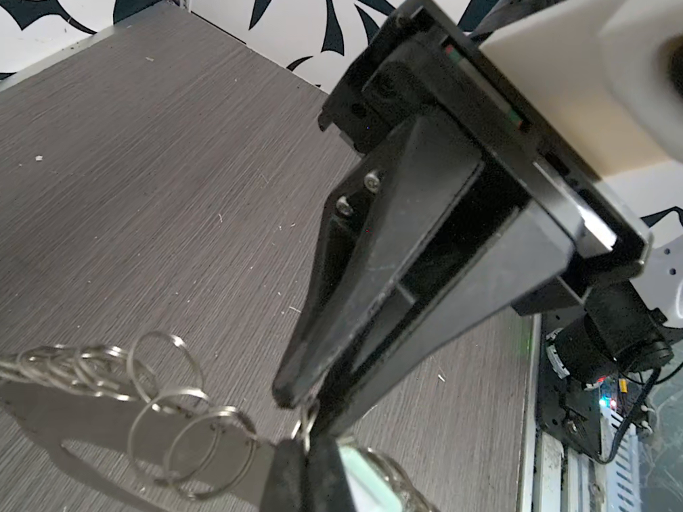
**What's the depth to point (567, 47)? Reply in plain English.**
The distance from the camera to point (567, 47) is 10.8cm.

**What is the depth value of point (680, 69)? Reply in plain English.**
The camera sees point (680, 69) at a depth of 7.6cm.

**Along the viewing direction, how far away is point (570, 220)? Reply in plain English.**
Point (570, 220) lies at roughly 12.7cm from the camera.

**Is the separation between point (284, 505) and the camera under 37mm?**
No.

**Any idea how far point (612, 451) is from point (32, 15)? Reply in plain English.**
In the real scene, point (612, 451) and point (32, 15) are separated by 83.7cm, point to point.

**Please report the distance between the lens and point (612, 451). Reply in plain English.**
Relative to the camera, point (612, 451) sits at a depth of 52.3cm.

